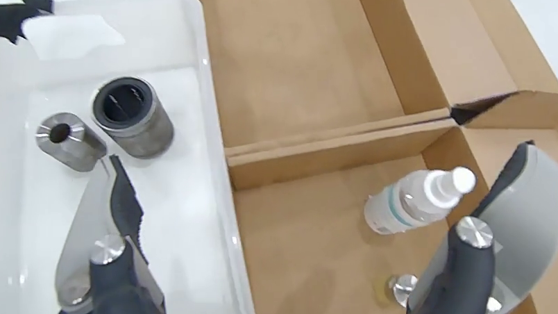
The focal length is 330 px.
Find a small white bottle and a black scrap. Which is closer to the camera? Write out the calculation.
Small white bottle: pixel (418, 201), depth: about 23.3 cm
Black scrap: pixel (7, 17), depth: about 25.8 cm
Compare the depths: 23.3 < 25.8
Answer: small white bottle
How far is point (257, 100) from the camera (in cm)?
36.3
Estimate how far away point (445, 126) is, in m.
0.303
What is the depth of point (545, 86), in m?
0.449
